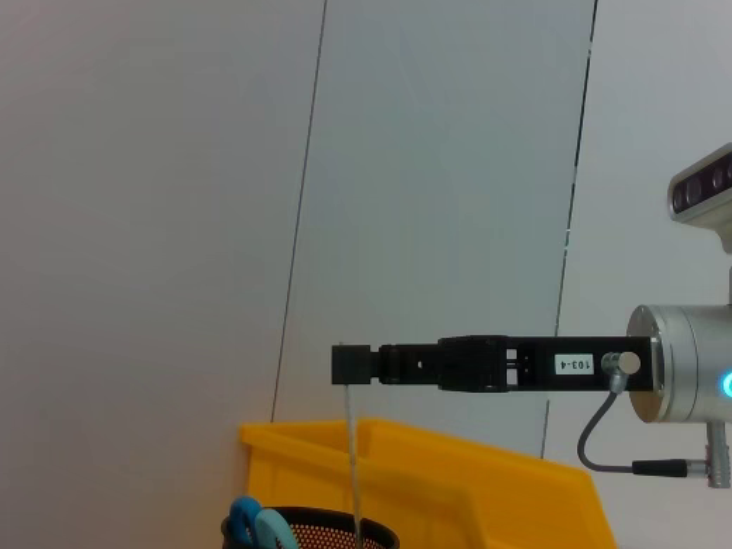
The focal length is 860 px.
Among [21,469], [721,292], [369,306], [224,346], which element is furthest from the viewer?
[721,292]

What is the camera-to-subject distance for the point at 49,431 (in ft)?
1.515

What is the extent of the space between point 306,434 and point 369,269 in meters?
0.135

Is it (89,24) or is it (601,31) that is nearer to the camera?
(89,24)

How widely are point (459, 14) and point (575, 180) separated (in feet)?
0.871

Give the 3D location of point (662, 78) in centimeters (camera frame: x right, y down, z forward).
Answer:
(29.9, -19.9, 86.2)

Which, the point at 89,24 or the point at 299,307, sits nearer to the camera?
the point at 89,24

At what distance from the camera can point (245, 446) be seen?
0.574 m

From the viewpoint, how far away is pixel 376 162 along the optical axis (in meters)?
0.651

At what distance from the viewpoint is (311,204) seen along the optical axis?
1.969 ft

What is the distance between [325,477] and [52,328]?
0.180m

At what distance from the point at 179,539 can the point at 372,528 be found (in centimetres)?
16.6

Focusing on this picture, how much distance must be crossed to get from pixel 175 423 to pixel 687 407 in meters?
0.299

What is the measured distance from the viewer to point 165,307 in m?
0.511

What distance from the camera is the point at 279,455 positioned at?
0.550 meters

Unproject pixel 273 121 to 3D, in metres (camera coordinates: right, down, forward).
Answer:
(-0.061, -0.101, 0.566)

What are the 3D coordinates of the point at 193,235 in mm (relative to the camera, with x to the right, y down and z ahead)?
(-104, -24, 523)

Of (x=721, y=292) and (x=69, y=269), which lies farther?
(x=721, y=292)

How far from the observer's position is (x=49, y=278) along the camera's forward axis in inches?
17.84

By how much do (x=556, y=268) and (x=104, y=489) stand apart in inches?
21.51

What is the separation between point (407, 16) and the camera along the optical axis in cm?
66.5

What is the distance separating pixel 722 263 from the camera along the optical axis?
814 millimetres

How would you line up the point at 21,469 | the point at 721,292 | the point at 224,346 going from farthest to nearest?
the point at 721,292 > the point at 224,346 > the point at 21,469
